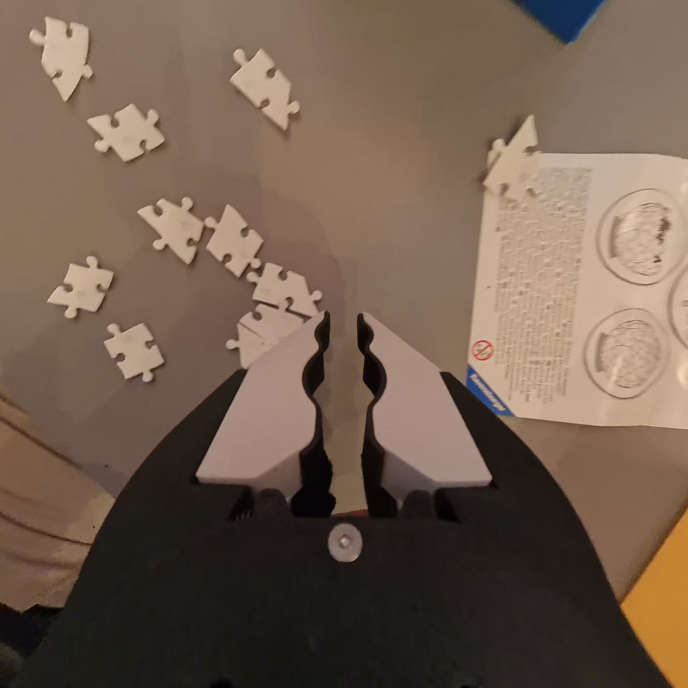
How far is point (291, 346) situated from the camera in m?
0.106

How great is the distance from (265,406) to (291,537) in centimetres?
3.7

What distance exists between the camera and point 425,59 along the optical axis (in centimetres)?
15.8

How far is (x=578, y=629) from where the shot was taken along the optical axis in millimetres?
41

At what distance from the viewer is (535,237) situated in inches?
6.45

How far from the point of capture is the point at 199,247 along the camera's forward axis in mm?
171

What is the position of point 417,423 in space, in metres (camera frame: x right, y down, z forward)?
(0.019, 0.021, 0.077)

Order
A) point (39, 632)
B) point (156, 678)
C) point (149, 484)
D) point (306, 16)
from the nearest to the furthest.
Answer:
point (156, 678) → point (149, 484) → point (306, 16) → point (39, 632)

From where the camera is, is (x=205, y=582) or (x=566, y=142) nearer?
(x=205, y=582)

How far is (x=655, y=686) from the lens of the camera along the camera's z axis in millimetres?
39

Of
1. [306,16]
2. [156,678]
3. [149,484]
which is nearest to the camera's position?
[156,678]

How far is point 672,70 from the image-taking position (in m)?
0.153

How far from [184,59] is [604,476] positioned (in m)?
0.344

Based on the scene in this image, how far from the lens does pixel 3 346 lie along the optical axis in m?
0.181

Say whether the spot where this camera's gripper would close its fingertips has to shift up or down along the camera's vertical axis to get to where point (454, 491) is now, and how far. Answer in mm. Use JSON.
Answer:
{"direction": "down", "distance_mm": 47}

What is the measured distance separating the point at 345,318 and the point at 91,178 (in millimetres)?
171

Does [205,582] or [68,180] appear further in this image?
[68,180]

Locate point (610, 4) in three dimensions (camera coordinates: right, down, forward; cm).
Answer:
(13.9, -17.7, 15.1)

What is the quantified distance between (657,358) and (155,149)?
1.029 ft

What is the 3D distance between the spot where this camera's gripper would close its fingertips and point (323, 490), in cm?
11.1

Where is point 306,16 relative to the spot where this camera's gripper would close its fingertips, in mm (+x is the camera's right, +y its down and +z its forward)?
(-21, -164, 5)

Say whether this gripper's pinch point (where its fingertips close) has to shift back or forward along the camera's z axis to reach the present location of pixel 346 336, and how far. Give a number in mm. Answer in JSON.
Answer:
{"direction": "forward", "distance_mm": 21}

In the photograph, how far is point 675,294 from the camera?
163 mm

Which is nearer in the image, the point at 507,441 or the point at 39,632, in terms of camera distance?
the point at 507,441

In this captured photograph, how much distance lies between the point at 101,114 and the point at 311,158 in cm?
12.4

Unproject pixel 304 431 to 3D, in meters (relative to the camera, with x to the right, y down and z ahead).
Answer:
(-0.010, 0.022, 0.074)

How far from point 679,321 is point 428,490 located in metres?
0.205
